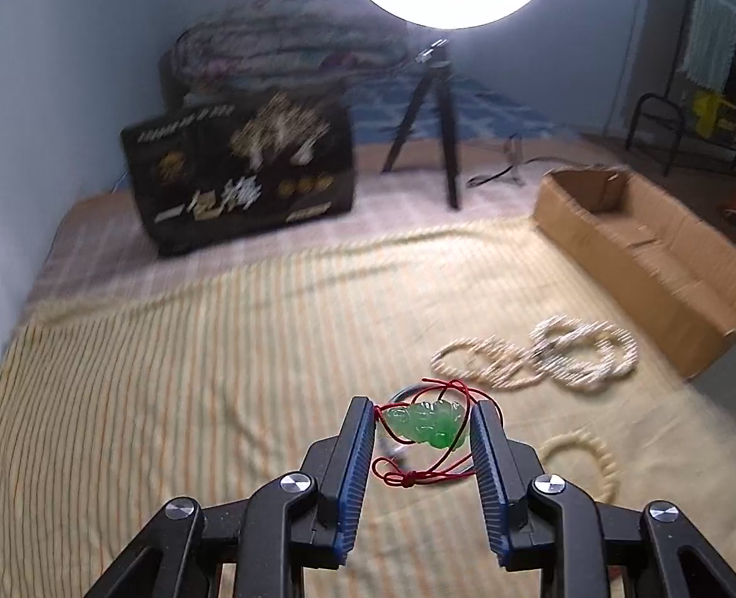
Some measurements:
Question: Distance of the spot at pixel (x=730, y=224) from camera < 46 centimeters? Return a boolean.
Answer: False

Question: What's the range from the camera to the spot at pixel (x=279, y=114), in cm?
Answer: About 34.6 centimeters

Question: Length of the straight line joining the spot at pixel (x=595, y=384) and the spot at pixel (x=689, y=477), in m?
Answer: About 0.107 meters

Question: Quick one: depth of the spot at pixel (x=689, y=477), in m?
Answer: About 0.183 meters

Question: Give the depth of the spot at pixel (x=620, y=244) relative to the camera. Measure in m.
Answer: About 0.276 meters

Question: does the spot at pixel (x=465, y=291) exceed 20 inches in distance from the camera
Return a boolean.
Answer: False

